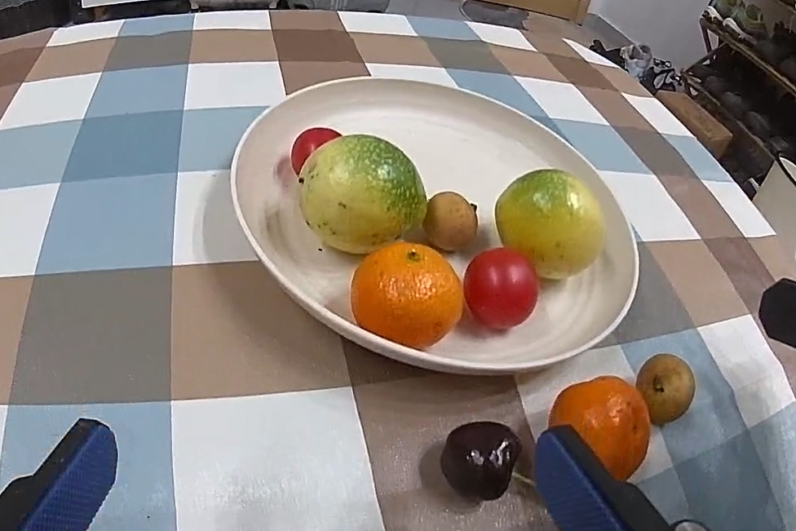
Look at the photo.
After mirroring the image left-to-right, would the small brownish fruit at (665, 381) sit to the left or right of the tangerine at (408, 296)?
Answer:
left
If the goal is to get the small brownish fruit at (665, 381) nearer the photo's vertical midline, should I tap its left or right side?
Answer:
right
